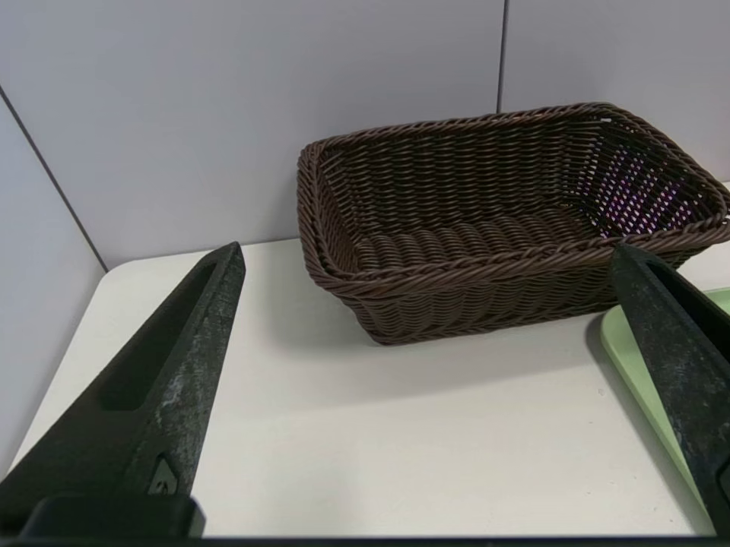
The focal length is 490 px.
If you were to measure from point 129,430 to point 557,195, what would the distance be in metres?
0.477

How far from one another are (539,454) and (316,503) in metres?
0.141

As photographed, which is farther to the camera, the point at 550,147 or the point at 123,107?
the point at 550,147

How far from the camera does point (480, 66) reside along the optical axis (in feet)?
1.355

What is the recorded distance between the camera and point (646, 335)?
0.332 feet

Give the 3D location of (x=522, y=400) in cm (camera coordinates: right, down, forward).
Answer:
(10.9, 8.8, 33.4)

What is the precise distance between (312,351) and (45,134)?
289 mm

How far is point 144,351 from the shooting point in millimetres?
85

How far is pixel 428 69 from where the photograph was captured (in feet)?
1.349

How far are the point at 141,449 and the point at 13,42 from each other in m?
0.427

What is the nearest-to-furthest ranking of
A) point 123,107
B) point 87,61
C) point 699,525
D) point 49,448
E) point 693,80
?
point 49,448 → point 699,525 → point 87,61 → point 123,107 → point 693,80

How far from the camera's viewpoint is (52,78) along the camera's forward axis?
388 mm

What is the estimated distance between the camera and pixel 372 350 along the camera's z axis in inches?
15.11

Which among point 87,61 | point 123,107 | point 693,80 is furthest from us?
point 693,80

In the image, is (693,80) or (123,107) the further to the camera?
(693,80)

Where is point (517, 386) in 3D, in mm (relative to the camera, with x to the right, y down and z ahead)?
(108, 80, 344)

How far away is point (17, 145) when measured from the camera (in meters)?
0.402

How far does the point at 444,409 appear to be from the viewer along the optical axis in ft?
1.107

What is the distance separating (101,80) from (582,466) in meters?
0.448

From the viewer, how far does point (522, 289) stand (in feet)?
1.092

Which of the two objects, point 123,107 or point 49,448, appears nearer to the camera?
point 49,448

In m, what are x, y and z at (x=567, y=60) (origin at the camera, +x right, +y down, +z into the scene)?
(0.176, -0.185, 0.415)

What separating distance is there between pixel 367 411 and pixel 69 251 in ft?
1.041
